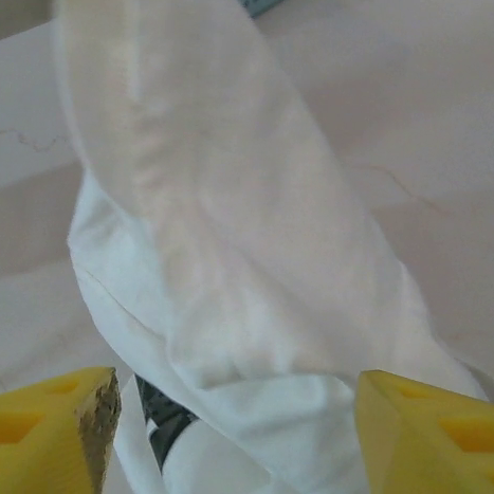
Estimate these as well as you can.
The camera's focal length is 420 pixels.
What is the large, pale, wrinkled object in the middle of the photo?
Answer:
It is a piece of cloth or a fabric garment.
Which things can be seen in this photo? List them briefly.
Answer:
Pale cloth, yellow gripper fingers, a partly hidden black and white object, a light surface
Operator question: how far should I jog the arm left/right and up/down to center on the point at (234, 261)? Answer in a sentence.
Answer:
In the plane at right angles to the fingers, the tool must move to align with the point at (234, 261) by 0.0 inches left and 0.6 inches up.
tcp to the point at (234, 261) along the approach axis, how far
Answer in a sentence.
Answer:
The approach depth from the fingertips to the point at (234, 261) is about 1.3 inches.
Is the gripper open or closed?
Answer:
The gripper is open, with its two fingers wide apart.
